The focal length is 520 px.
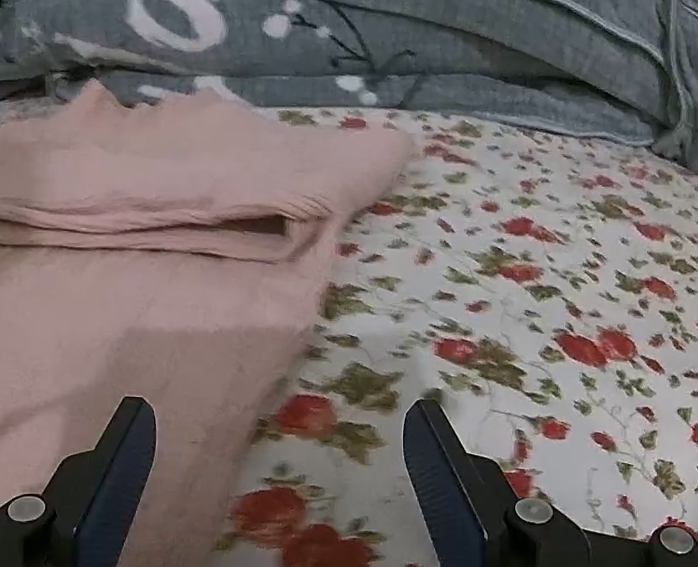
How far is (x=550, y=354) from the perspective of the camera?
7.48 inches

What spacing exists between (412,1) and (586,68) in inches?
6.27

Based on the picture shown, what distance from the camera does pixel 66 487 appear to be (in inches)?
2.93

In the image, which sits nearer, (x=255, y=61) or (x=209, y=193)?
(x=209, y=193)

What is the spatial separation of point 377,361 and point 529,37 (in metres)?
0.332

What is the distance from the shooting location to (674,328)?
21.2cm

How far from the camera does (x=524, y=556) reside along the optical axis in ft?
0.235

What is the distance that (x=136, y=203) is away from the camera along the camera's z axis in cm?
24.0

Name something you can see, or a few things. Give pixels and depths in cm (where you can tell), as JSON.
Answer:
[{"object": "bedsheet", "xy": [648, 336], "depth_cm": 20.6}, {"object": "flat band", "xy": [120, 193]}, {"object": "bulky grey quilt", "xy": [354, 18], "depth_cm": 39.4}]

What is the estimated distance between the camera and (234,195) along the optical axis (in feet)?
0.799

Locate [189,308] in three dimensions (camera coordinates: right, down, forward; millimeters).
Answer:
(-65, 11, 206)

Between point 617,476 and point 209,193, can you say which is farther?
point 209,193

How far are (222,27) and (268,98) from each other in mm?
77

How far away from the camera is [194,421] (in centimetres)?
15.7

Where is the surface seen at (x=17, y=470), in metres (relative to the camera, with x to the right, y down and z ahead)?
(-0.103, 0.061, 0.131)

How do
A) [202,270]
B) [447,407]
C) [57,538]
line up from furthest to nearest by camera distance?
[202,270]
[447,407]
[57,538]

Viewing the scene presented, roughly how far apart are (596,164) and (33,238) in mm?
393

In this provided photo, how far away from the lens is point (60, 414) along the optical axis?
0.501 feet
